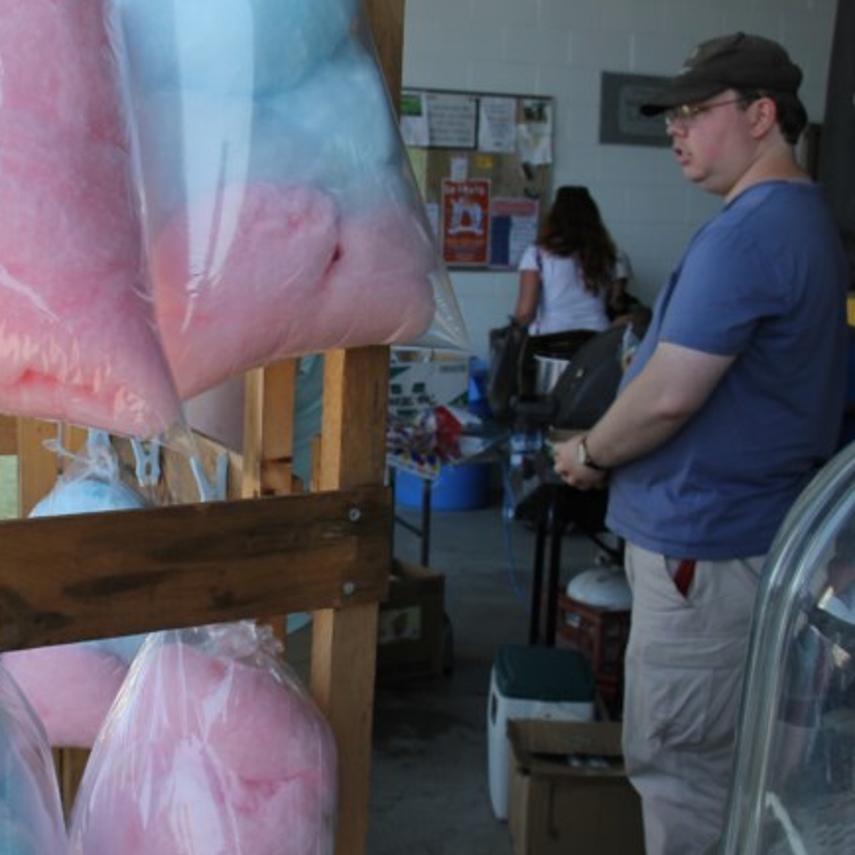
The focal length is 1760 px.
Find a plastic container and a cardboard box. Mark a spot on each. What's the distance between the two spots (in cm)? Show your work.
Plastic container: pixel (530, 698), depth ≈ 352.8 cm
Cardboard box: pixel (574, 804), depth ≈ 325.0 cm
Difference in the image plane ≈ 16.0 cm
Depth difference = 352.8 - 325.0 = 27.8 cm
Distance = √(difference in the image plane² + depth difference²) = √(16.0² + 27.8²) = 32.1 cm
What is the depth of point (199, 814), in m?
1.55
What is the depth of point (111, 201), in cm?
142.7
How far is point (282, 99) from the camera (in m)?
1.48
